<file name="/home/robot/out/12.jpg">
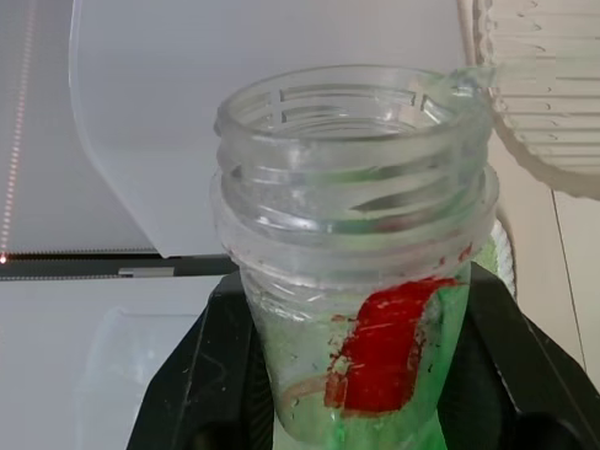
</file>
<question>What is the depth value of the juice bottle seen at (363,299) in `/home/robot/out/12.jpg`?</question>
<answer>Somewhere near 59 mm.</answer>
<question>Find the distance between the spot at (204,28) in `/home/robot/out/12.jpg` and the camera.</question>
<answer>Somewhere near 277 mm.</answer>
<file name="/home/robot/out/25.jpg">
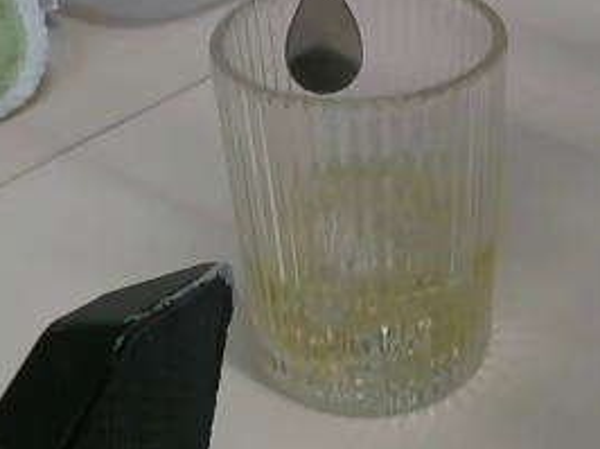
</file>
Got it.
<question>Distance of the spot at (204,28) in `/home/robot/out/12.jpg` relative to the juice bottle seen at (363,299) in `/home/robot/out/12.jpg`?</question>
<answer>I get 258 mm.</answer>
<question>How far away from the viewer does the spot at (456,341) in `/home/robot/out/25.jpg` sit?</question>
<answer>Looks like 222 mm.</answer>
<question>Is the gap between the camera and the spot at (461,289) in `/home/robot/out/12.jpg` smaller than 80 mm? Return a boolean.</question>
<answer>True</answer>
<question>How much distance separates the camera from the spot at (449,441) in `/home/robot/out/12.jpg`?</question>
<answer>Looks like 73 mm.</answer>
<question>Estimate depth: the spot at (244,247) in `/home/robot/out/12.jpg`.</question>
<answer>Roughly 63 mm from the viewpoint.</answer>
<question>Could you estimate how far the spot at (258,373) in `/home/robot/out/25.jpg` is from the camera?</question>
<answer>It's roughly 252 mm from the lens.</answer>
